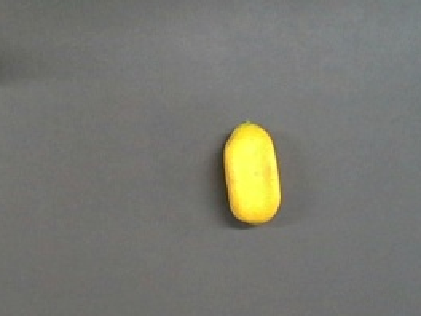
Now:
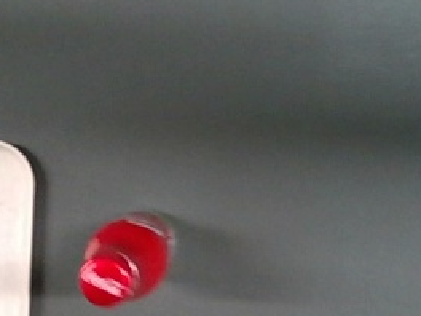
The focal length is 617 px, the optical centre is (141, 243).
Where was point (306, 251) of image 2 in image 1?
[21, 35]
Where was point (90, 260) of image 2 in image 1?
out of view
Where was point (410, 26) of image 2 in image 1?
out of view
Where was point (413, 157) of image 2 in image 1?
out of view
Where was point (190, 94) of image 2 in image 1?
out of view
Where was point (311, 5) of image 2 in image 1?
out of view
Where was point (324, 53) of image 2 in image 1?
out of view
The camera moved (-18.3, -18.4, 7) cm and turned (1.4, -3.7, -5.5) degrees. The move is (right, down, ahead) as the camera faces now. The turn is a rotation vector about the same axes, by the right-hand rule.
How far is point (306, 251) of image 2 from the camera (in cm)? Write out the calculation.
Same point in image 1: (21, 35)
Lens distortion: small
Corrected for the turn = (21, 35) rotated by (-1.4, 3.7, 5.5) degrees = (82, 45)
Disparity in x = 82 - 306 = -224 px
Pixels from centre = 82 - 141 = -59 px
Depth = (focal length × move right - pixels from centre × move ahead) / disparity = (617 × (-18.3) - (-59) × 7) / (-224) = (-11291.1 - (-413)) / (-224) = -10878.1 / (-224) = 48.6 cm
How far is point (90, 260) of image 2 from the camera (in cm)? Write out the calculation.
Same point in image 1: out of view, so can't triangulate
Estimated depth ≈ 32.1 cm
